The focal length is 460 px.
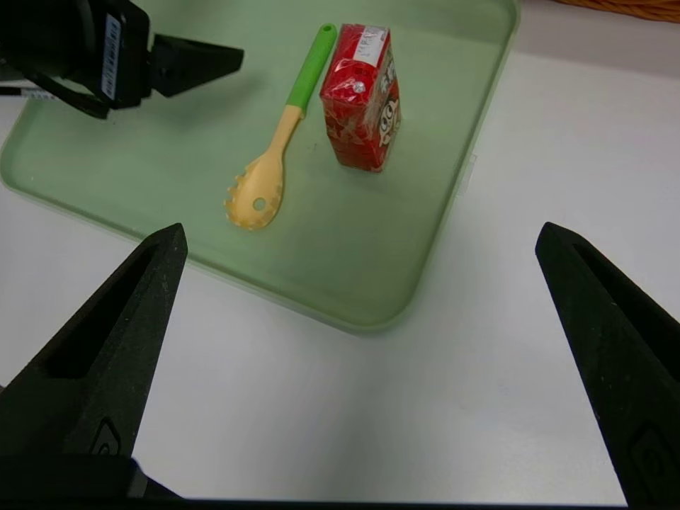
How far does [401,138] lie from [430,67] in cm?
6.0

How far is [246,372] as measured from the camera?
307mm

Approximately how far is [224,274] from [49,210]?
178 mm

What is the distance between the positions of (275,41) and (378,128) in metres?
0.150

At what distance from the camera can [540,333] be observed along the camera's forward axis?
0.911 ft

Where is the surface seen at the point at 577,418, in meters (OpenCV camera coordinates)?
(0.133, 0.092, 0.262)

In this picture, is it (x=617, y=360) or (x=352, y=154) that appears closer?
(x=617, y=360)

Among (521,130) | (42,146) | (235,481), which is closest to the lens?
(235,481)

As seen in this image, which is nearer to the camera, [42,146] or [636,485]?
[636,485]

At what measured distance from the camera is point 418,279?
300mm

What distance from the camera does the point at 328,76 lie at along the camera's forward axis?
0.246 meters

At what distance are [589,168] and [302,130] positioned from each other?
0.646 ft

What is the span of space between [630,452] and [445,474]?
0.212 m

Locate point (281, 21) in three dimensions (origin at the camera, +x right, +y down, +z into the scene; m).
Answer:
(-0.048, -0.192, 0.376)

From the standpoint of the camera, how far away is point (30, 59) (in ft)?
0.722

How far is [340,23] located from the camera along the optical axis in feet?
1.195

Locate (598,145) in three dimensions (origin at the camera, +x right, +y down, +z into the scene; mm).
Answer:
(165, -70, 300)

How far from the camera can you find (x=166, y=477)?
29.9 centimetres

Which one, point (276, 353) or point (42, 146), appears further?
point (42, 146)

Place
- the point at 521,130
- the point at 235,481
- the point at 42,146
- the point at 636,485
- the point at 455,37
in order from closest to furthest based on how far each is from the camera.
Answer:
the point at 636,485 → the point at 235,481 → the point at 521,130 → the point at 455,37 → the point at 42,146

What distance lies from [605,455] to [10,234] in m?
0.463

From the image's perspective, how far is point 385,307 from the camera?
30.0 cm

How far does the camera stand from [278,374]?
302mm
